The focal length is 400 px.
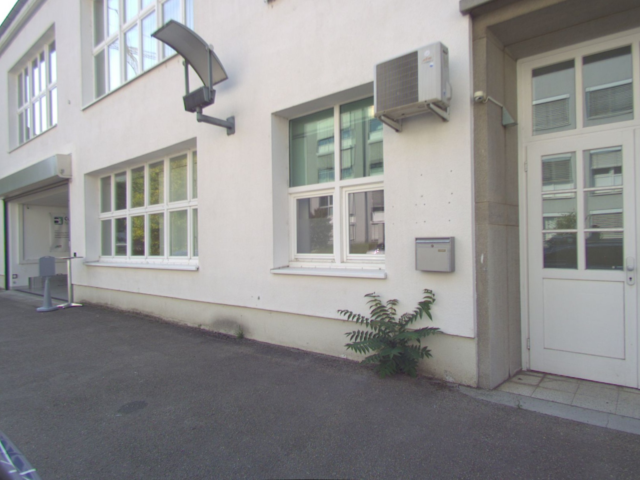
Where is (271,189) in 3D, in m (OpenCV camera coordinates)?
(-0.67, -0.66, 5.40)

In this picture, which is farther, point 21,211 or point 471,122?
point 21,211

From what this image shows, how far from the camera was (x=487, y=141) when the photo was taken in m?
3.70

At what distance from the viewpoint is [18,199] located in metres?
13.2

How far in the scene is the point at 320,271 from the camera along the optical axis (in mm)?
5218

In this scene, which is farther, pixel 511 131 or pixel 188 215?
pixel 188 215

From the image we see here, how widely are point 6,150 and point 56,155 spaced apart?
619 centimetres

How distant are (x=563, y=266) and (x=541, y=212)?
0.56 m

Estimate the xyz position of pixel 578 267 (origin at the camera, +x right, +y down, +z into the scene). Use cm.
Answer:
(250, 26, 393)

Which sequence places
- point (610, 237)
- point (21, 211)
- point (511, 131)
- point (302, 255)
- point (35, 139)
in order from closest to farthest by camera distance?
point (511, 131) → point (302, 255) → point (610, 237) → point (35, 139) → point (21, 211)

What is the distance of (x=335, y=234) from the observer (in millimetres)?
5131

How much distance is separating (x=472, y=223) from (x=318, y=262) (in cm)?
217

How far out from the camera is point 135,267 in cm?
774

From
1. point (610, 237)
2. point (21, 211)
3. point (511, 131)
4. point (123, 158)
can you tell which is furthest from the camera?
point (21, 211)

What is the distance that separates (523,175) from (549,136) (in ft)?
1.39

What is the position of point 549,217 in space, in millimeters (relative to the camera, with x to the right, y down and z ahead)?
(2314, -224, 4081)

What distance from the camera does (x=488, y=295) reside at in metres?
3.70

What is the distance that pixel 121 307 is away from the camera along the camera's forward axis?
835 cm

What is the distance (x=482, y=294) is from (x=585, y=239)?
3.84ft

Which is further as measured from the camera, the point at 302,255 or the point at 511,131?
the point at 302,255

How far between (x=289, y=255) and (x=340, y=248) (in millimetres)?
897

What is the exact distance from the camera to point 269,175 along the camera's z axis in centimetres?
541

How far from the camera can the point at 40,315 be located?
26.8 ft
